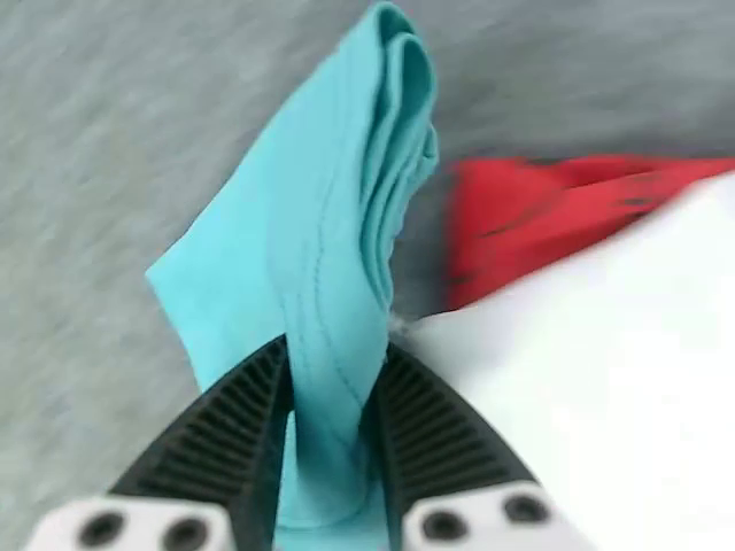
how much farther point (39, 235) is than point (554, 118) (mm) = 62
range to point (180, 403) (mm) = 269
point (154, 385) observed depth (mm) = 271
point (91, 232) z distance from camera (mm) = 276
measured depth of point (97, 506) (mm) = 74
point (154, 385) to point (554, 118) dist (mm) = 231
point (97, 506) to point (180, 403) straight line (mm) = 205
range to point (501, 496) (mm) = 77
